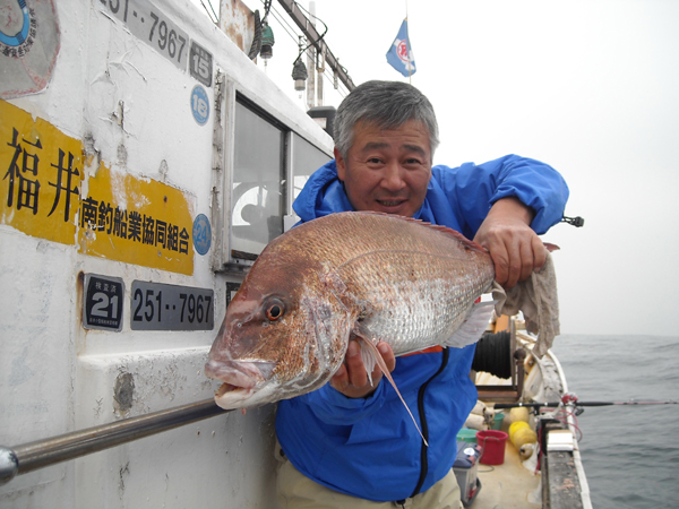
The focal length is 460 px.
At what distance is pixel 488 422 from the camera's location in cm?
623

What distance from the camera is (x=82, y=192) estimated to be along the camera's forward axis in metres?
1.42

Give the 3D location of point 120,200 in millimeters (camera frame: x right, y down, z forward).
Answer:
(-759, -186, 1583)

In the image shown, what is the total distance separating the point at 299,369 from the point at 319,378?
0.08 metres

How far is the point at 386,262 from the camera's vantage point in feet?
4.97

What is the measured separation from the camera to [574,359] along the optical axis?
4134 cm

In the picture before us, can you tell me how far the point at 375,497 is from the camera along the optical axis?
6.72 feet

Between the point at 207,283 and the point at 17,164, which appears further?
the point at 207,283

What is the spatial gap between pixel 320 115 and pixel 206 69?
1882 millimetres

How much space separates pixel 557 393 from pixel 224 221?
5.68 meters

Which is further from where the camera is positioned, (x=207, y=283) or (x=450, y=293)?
(x=207, y=283)

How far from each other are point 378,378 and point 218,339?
0.61 metres

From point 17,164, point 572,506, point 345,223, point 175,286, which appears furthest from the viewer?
point 572,506

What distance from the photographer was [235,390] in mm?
1121

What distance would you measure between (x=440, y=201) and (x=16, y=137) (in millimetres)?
1762

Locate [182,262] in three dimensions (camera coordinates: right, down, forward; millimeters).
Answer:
(-653, 35, 1903)

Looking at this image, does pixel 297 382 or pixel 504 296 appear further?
pixel 504 296

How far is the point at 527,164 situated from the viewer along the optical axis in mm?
2197

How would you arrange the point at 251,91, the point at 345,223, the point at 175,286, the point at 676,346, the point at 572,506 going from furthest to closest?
the point at 676,346, the point at 572,506, the point at 251,91, the point at 175,286, the point at 345,223

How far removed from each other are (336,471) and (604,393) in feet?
84.0

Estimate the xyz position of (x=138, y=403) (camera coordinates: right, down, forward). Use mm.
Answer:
(-707, 524, 1608)

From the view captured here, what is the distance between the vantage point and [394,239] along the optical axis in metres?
1.60

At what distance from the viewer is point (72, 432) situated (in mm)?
1198
